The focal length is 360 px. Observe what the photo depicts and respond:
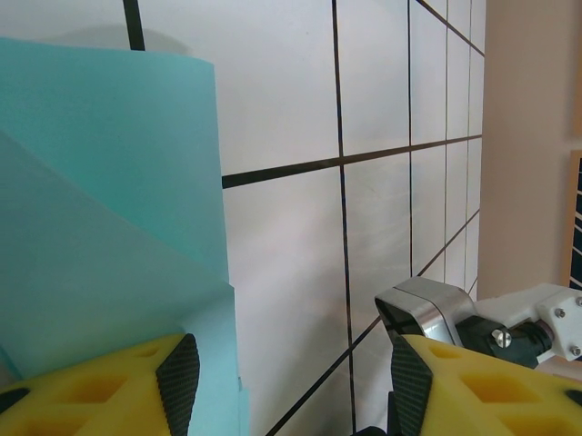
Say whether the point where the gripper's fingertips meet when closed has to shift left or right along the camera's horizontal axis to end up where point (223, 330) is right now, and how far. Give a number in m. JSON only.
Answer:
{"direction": "left", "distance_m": 0.023}

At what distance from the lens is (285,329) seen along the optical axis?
145 mm

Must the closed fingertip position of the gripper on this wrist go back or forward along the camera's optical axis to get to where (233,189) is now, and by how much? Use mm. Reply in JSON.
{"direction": "forward", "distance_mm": 23}

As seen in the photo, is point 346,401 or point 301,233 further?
point 346,401

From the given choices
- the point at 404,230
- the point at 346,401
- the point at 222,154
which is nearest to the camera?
the point at 222,154

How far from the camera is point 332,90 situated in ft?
0.530

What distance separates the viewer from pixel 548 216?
506mm

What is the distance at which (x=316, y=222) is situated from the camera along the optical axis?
0.158m

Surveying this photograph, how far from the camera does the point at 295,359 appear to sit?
0.152m

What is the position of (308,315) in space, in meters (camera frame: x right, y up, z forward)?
(0.009, -0.042, 0.158)

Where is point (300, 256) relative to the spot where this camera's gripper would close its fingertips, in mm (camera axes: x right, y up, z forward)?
(3, 19, 56)

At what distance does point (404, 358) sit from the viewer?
0.287ft

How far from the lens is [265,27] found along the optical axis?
0.406 feet

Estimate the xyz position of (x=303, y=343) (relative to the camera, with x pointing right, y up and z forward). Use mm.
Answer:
(6, -54, 156)

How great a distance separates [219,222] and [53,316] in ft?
0.163

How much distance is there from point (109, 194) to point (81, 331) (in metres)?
0.031

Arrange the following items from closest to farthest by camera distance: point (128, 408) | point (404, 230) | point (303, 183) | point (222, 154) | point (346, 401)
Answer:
point (128, 408), point (222, 154), point (303, 183), point (346, 401), point (404, 230)

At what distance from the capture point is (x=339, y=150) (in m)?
0.170

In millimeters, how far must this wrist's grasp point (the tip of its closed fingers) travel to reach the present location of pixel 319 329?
75

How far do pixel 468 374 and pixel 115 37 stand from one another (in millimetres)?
106

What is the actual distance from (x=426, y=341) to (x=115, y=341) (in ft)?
0.241

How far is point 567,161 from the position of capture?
0.480 metres

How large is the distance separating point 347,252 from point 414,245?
0.108 metres

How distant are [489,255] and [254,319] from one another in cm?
54.0

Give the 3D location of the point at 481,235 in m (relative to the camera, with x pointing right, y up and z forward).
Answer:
(0.300, -0.024, 0.558)

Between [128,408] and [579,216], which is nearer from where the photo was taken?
[128,408]

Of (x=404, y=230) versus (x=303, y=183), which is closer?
(x=303, y=183)
